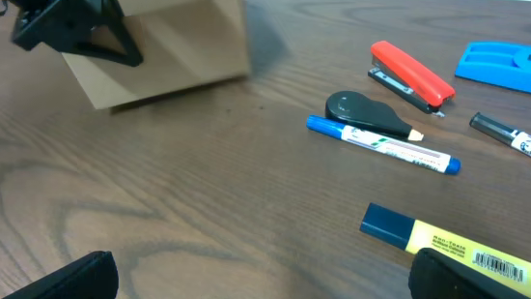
The gripper is over the red stapler and must go to the blue whiteboard duster. Which way across the image should it move, right or left?
A: right B: left
=> A
In a photo editor, should I drag the red stapler right or left to bring it horizontally closer to the blue whiteboard duster?
A: left B: right
=> B
